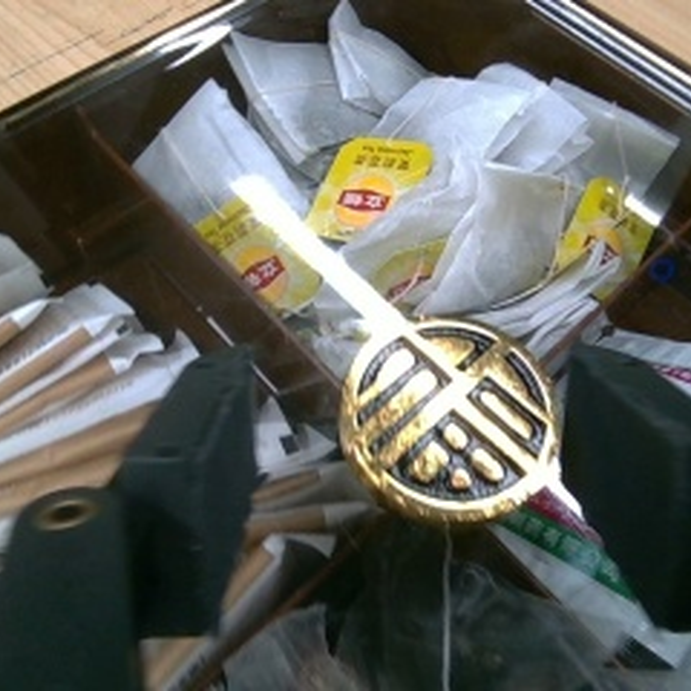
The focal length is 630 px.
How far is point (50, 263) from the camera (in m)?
0.181
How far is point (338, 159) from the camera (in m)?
0.171
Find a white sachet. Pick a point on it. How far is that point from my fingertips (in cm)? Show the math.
Where the fingertips would meet: pixel (405, 381), depth ≈ 11.2 cm
White sachet: pixel (381, 70), depth ≈ 18.8 cm
Forward = object depth − fingertip depth = 18.8 − 11.2 = 7.6 cm
Right of the fingertips ≈ -0.1 cm
Down from the fingertips ≈ -8.9 cm
Distance = √(forward² + right² + down²) = √(7.6² + (-0.1)² + (-8.9)²) = 11.7 cm
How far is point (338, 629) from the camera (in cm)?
10.8
